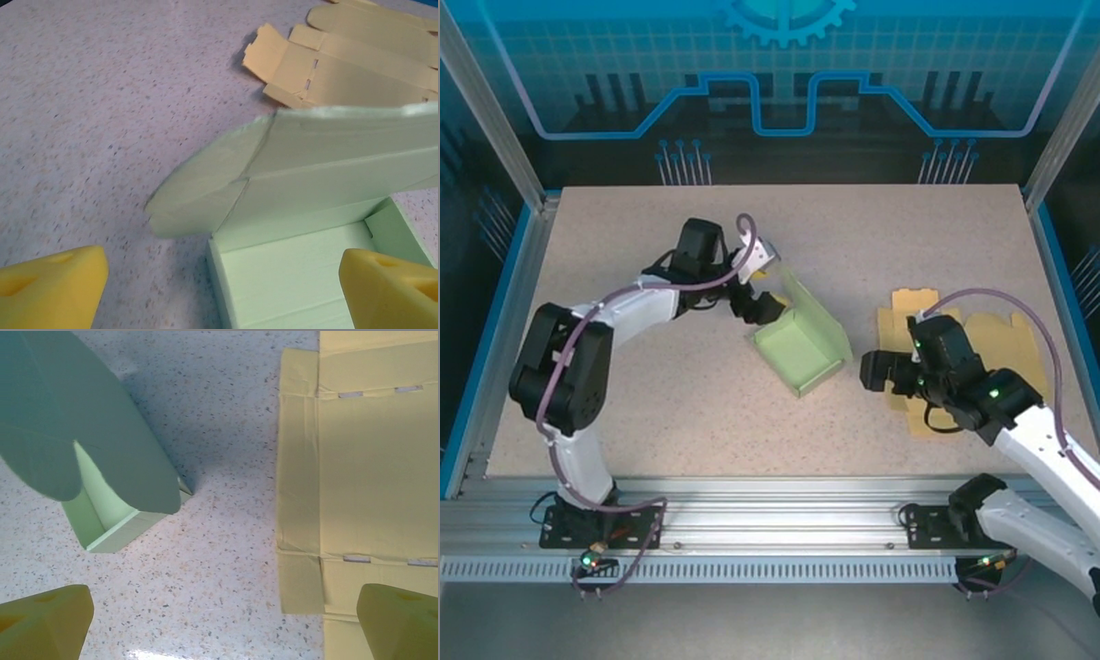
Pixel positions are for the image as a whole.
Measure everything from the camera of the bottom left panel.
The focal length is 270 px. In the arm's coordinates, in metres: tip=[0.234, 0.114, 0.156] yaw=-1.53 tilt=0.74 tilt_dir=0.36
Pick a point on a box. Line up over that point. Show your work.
Box: at (103, 516)
Going straight down, the gripper lands at: (270, 576)
Error right in the picture ≈ -0.176 m
Error up in the picture ≈ 0.061 m
Picture right, in the arm's axes = (cos(yaw), sin(yaw)) = (cos(-1.53), sin(-1.53)) = (0.041, -0.999)
Picture up, in the arm's axes = (-sin(yaw), cos(yaw)) = (0.999, 0.041)
Move = error right · picture right + error up · picture up = -0.176 · (0.041, -0.999) + 0.061 · (0.999, 0.041) = (0.054, 0.178) m
Target = tip + move = (0.234, 0.114) + (0.054, 0.178) = (0.288, 0.292) m
Length of the move = √(0.054² + 0.178²) = 0.186 m
Lined up before the move (within 0.02 m)? 0.186 ≥ 0.02, so no
